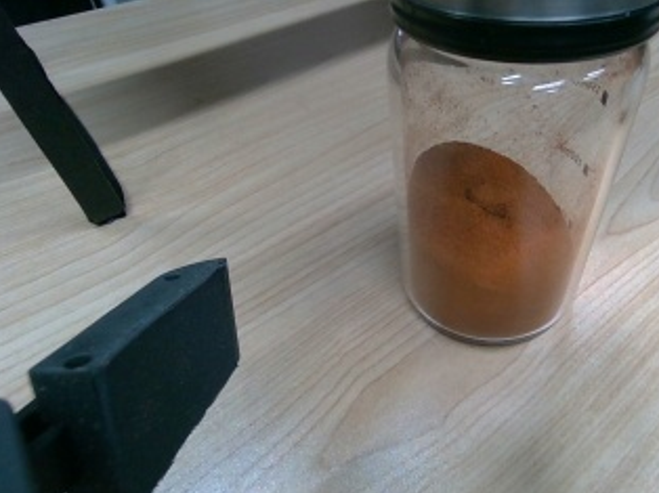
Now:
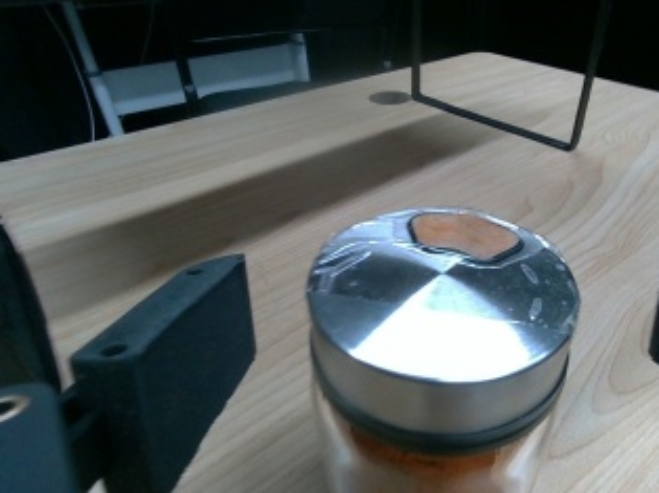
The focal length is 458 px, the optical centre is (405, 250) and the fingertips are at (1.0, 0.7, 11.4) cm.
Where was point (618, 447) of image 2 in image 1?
out of view
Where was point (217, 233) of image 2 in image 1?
[252, 74]
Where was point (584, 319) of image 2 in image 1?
[638, 130]
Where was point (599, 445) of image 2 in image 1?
[658, 225]
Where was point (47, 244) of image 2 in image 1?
[86, 88]
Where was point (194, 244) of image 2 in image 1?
[230, 83]
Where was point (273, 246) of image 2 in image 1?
[312, 81]
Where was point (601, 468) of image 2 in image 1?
out of view
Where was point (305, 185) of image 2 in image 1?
[337, 31]
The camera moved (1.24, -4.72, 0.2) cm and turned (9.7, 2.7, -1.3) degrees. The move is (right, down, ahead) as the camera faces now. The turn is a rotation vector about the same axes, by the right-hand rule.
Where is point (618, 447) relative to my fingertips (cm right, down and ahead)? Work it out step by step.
Match in image 1: out of view, so can't triangulate
Estimated depth ≈ 15.4 cm
Right of the camera = (x - centre x) · depth / focal length = (618 - 405) · 15.4 / 458 = 7.2 cm
Down from the camera = (y - centre y) · depth / focal length = (447 - 250) · 15.4 / 458 = 6.6 cm
Offset = (right, down, depth) - fingertips = (7.2, 6.6, 15.4) - (1.0, 0.7, 11.4) = (6.2, 5.9, 4.0) cm
Would closing now pinch that exact spot? no
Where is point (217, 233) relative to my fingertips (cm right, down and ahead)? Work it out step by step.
Match in image 1: (252, 74)
Lens distortion: small
Corrected for the turn = (252, 74) rotated by (-9.7, -2.7, 1.3) degrees = (239, 153)
Parallax in y = 153 - 233 = -80 px
Pixels from centre = 153 - 250 = -97 px
Depth = (focal length · move down - pixels from centre · move ahead) / parallax = (458 · (-4.72) - (-97) · 0.2) / (-80) = (-2161.76 - (-19.4)) / (-80) = -2142.36 / (-80) = 26.8 cm
Right of the camera = (x - centre x) · depth / focal length = (217 - 405) · 26.8 / 458 = -11.0 cm
Down from the camera = (y - centre y) · depth / focal length = (233 - 250) · 26.8 / 458 = -1.0 cm
Offset = (right, down, depth) - fingertips = (-11.0, -1.0, 26.8) - (1.0, 0.7, 11.4) = (-12.0, -1.7, 15.4) cm
Would closing now pinch that exact spot? no
